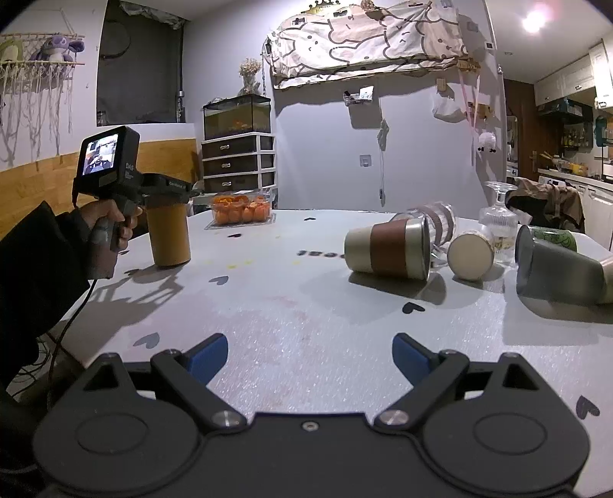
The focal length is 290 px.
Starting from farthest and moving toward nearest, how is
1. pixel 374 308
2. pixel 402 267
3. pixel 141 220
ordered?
pixel 141 220 > pixel 402 267 > pixel 374 308

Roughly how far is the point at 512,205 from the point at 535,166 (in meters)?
2.254

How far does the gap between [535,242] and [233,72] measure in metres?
1.659

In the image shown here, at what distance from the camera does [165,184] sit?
0.323 meters

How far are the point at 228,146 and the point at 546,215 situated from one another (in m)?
1.550

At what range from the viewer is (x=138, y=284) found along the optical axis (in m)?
0.380

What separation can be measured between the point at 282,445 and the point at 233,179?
138.4 cm

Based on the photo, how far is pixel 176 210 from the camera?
408 mm

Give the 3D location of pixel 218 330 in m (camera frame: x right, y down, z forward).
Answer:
(-0.095, 0.064, 0.269)

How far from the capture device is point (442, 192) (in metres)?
1.187

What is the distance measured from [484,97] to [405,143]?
45.3 centimetres

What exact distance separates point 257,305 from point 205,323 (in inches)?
2.47

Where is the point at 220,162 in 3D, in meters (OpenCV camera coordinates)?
(-0.455, -0.508, 1.289)

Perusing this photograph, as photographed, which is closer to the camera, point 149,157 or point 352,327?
point 352,327

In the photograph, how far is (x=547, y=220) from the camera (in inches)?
38.41

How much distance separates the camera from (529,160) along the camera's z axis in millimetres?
2432

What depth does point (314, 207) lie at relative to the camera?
1.452 metres

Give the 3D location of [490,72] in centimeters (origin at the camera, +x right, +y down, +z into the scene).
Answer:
(80.6, -87.5, 87.5)

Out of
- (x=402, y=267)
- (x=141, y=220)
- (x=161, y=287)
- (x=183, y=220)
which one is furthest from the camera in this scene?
(x=141, y=220)

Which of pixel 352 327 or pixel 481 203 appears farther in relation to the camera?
pixel 481 203

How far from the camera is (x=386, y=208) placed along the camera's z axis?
1.321m

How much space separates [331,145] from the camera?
51.28 inches

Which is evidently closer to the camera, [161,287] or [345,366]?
[345,366]
